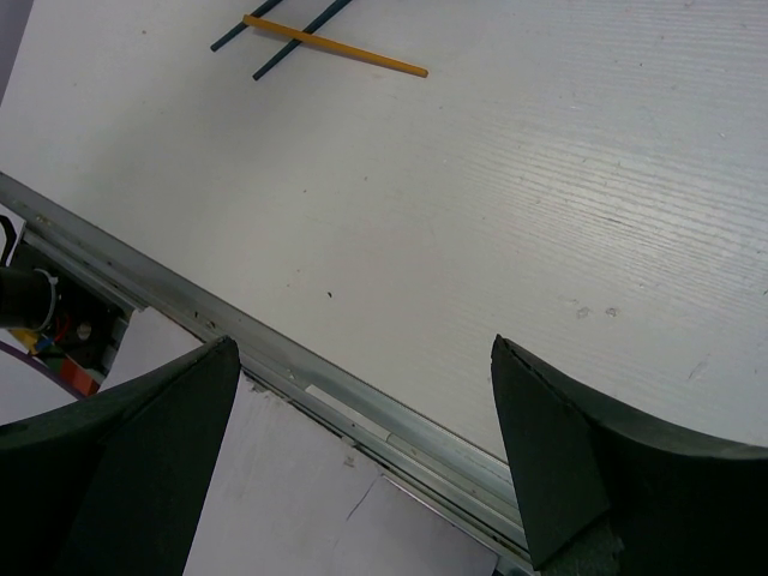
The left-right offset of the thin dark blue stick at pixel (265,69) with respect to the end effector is 0.098 metres to the left.
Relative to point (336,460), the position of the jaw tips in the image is higher.
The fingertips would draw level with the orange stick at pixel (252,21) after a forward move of 0.361 metres.
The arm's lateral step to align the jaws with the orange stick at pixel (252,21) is 0.112 metres to the left.
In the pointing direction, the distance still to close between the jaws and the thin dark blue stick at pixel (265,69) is 0.321 metres.
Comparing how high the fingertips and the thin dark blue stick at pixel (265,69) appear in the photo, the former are lower.
